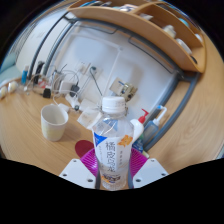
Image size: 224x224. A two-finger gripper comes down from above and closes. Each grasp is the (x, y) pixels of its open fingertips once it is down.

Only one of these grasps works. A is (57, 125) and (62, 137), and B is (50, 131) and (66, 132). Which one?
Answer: A

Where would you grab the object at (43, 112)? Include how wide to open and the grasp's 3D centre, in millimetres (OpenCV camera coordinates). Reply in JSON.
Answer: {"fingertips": [[38, 122], [65, 132]], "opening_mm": 90, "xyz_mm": [-171, 45, 196]}

